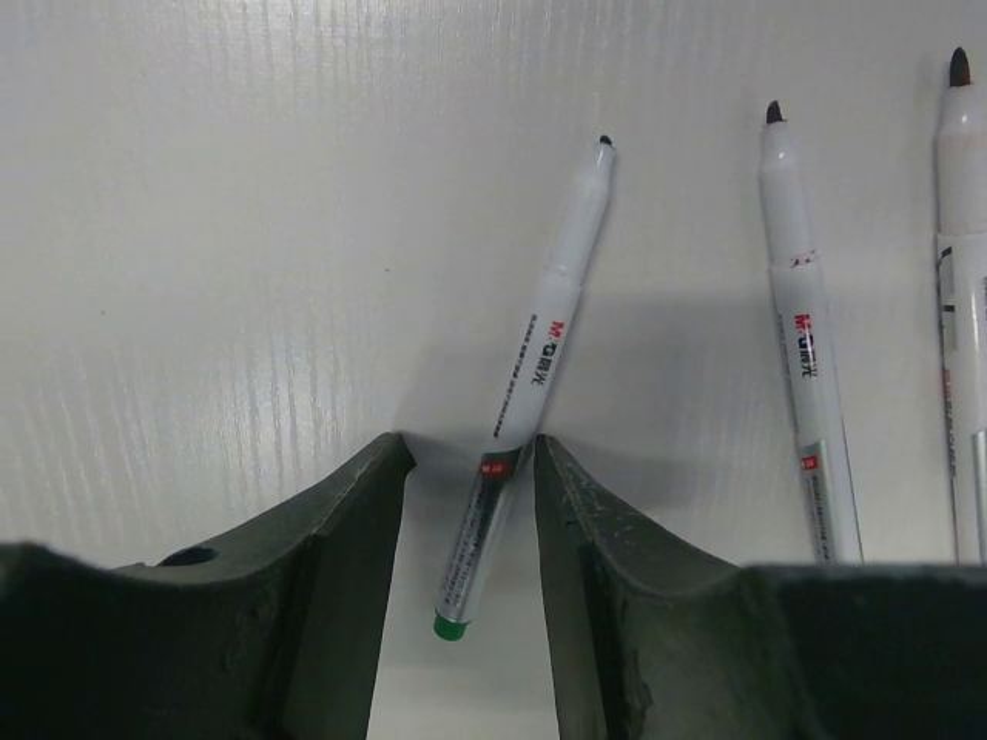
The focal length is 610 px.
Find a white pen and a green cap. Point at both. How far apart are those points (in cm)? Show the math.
White pen: pixel (546, 327), depth: about 13.9 cm
Green cap: pixel (451, 631), depth: about 16.3 cm
Offset across the image: about 8.4 cm
Depth offset = 16.3 - 13.9 = 2.4 cm
Straight-line distance = sqrt(offset across the image^2 + depth offset^2) = sqrt(8.4^2 + 2.4^2) = 8.7 cm
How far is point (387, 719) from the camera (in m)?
0.18
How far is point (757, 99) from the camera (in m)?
0.12
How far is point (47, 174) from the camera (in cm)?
13.1
